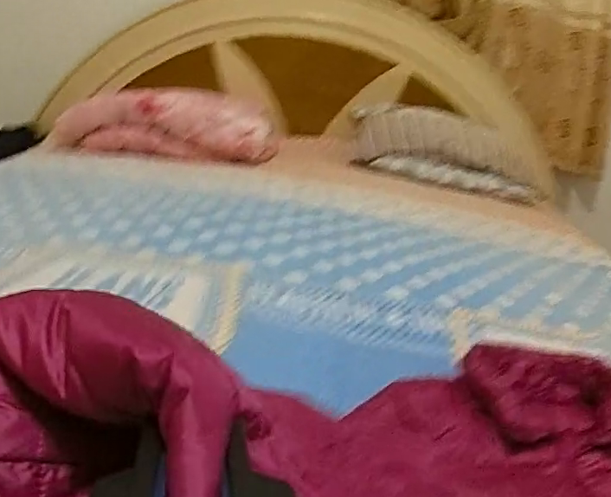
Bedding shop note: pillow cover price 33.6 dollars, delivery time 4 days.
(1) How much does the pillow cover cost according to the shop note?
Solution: The pillow cover costs 33.6 dollars.
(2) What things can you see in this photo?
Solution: Bed, headboard, pillows, blue and white bedcover, magenta puffy garment, curtain
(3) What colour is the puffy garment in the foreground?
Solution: It is a deep magenta or burgundy colour.
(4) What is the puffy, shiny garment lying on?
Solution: On the bed
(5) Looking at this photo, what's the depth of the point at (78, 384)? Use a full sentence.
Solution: From the lens, the point at (78, 384) is about 10 centimeters away.
